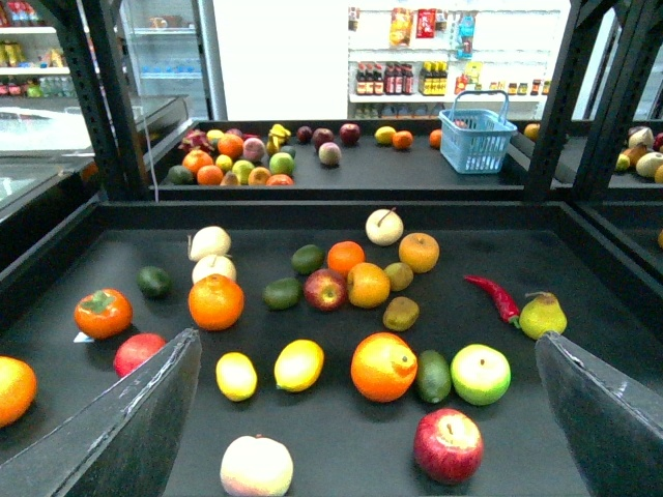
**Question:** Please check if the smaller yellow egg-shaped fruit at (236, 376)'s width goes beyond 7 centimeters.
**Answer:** no

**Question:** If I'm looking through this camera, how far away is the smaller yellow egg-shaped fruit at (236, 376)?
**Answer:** 0.587 meters

